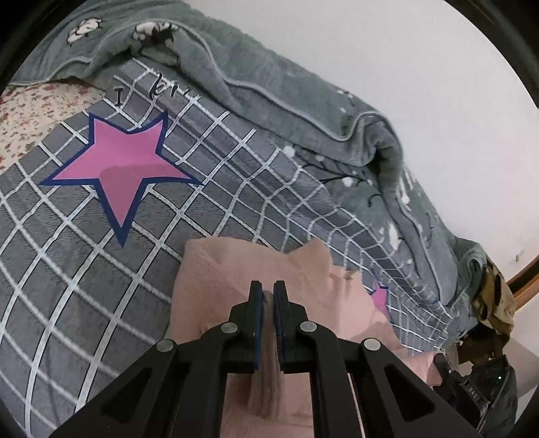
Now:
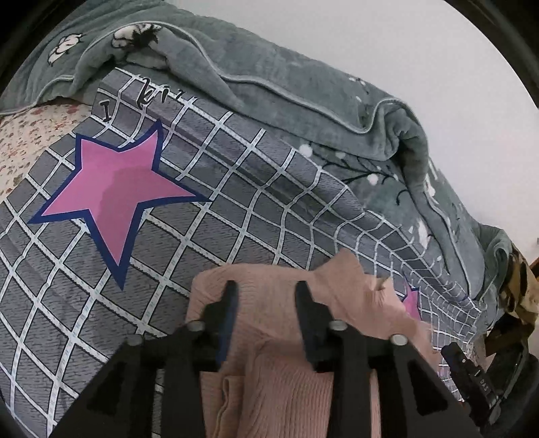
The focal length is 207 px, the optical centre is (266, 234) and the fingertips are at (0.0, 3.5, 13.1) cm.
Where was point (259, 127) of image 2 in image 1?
[251, 127]
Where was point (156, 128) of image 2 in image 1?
[162, 118]
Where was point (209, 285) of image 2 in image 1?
[196, 251]
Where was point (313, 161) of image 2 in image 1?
[294, 160]
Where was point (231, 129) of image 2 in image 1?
[227, 126]
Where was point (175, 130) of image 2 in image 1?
[179, 121]
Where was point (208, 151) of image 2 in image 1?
[204, 143]
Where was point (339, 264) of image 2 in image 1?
[310, 252]
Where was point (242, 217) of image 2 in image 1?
[229, 201]
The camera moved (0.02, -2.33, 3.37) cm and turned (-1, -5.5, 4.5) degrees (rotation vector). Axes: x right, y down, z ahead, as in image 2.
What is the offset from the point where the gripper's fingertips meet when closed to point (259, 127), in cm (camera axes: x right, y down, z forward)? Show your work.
In image 1: (251, 127)
Lens distortion: too large to triangulate
Depth by eye ≈ 21.9 cm
Right of the camera ≈ -0.7 cm
Down from the camera ≈ -12.5 cm
Offset = (right, down, depth) − fingertips = (-0.7, -12.5, 21.9) − (0.0, 3.5, 13.1) = (-0.7, -16.0, 8.8) cm
Between the fingers? no
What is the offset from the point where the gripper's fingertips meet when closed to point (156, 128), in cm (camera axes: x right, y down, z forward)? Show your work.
In image 1: (162, 118)
Lens distortion: too large to triangulate
Depth by eye ≈ 19.0 cm
Right of the camera ≈ -12.6 cm
Down from the camera ≈ -12.1 cm
Offset = (right, down, depth) − fingertips = (-12.6, -12.1, 19.0) − (0.0, 3.5, 13.1) = (-12.6, -15.6, 5.9) cm
Between the fingers? no
